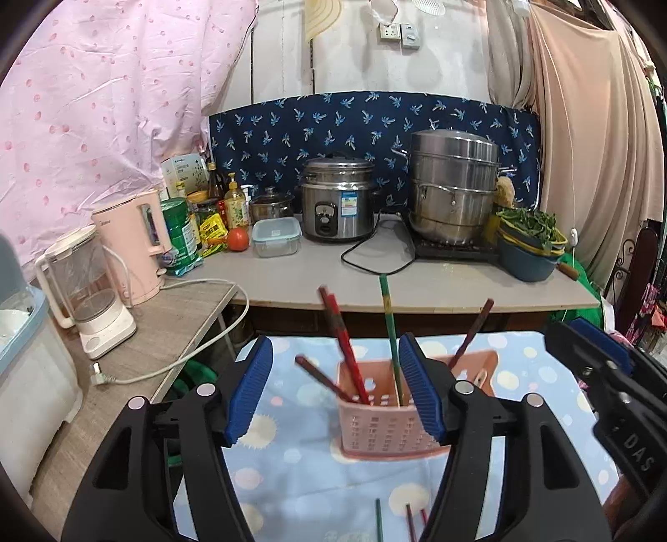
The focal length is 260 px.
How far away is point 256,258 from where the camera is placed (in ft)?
2.467

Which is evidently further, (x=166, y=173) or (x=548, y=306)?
(x=166, y=173)

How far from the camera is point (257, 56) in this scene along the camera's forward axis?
2.754ft

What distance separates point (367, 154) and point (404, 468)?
0.996 m

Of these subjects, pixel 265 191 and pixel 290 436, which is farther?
pixel 265 191

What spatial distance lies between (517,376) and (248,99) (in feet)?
4.491

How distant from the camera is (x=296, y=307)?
0.558 metres

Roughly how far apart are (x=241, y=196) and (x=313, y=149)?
0.342m

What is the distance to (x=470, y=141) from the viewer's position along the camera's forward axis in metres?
0.537

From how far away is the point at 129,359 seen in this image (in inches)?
13.16

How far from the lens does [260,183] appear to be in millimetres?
1077

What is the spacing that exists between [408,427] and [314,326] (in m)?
0.430

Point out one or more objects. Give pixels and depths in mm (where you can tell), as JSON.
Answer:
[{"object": "light blue dotted cloth", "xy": [292, 467], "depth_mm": 268}, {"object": "green chopstick", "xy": [390, 329]}, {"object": "rice cooker", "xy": [338, 204], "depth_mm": 748}, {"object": "grey counter", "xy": [417, 288], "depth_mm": 594}, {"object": "pink kettle", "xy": [133, 246], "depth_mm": 452}, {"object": "pink perforated utensil basket", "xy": [388, 430], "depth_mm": 233}]

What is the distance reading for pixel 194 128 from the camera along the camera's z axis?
0.824 m

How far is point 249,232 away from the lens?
0.914 meters

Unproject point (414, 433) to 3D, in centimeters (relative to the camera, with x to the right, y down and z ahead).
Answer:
(9.0, 18.2, 23.5)

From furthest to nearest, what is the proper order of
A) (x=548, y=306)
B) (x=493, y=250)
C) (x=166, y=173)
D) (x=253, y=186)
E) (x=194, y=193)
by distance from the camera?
(x=253, y=186)
(x=194, y=193)
(x=166, y=173)
(x=493, y=250)
(x=548, y=306)

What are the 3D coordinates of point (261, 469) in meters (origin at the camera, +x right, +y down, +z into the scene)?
(-0.100, 0.271, 0.261)
